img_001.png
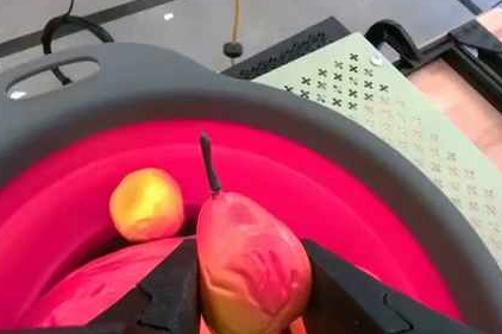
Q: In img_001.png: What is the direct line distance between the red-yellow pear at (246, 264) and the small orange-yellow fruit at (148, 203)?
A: 6.8 cm.
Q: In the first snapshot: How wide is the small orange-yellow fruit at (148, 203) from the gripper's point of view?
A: 2.8 cm.
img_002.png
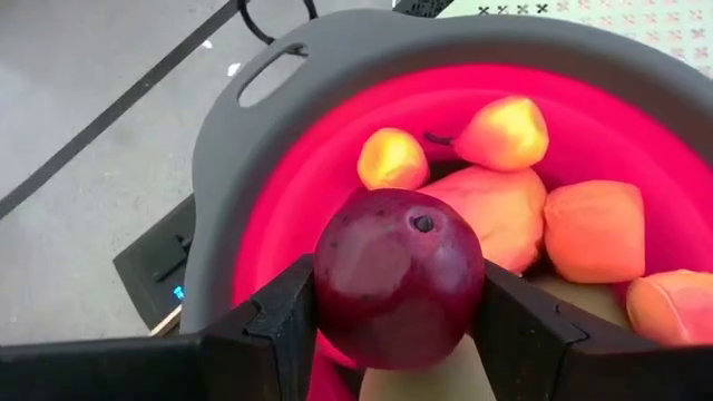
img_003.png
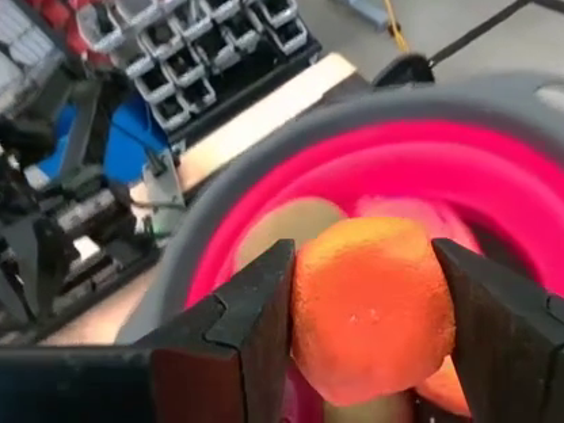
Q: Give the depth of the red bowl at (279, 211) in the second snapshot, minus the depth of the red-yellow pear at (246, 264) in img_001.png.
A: 5.7 cm.
